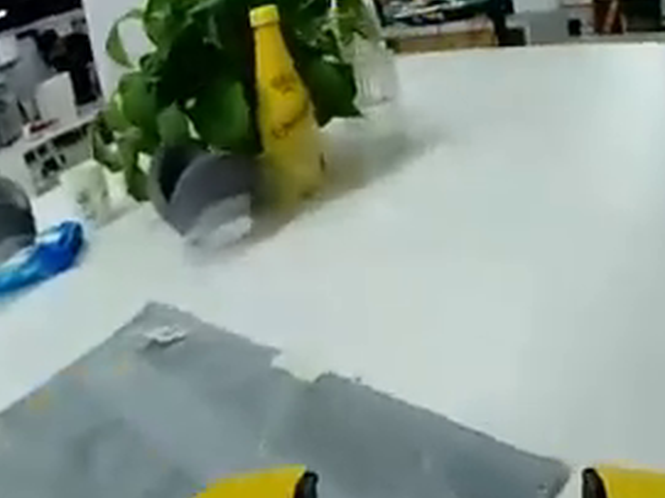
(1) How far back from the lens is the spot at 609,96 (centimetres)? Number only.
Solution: 70.7
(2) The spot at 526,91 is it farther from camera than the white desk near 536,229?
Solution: Yes.
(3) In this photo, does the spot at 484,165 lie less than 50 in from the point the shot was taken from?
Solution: Yes.
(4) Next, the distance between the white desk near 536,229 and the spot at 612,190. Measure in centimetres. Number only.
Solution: 10.1
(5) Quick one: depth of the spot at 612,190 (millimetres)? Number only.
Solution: 414
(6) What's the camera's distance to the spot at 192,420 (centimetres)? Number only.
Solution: 28.2
